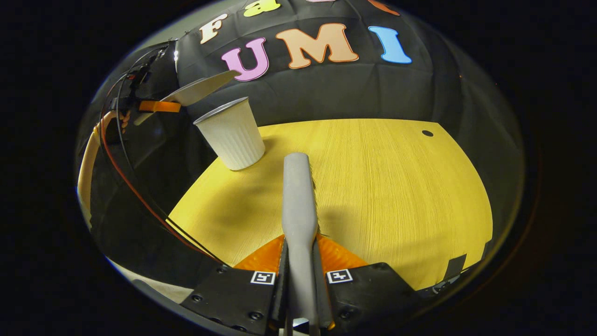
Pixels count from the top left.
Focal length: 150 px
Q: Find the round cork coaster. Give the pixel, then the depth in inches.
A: not in frame
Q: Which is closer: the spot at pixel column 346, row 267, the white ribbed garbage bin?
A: spot at pixel column 346, row 267
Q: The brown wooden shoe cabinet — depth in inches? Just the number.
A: not in the image
